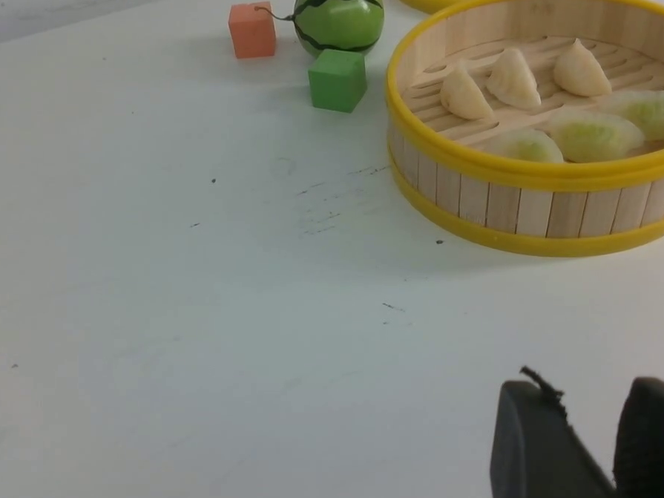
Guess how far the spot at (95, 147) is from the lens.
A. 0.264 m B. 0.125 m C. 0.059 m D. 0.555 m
D
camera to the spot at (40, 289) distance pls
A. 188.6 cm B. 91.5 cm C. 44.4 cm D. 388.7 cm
C
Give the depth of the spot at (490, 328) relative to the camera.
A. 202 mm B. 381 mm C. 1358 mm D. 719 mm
B
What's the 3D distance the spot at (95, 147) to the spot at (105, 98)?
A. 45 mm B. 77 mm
B
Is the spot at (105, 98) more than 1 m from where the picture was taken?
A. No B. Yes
A
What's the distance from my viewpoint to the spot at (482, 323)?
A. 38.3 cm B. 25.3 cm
A
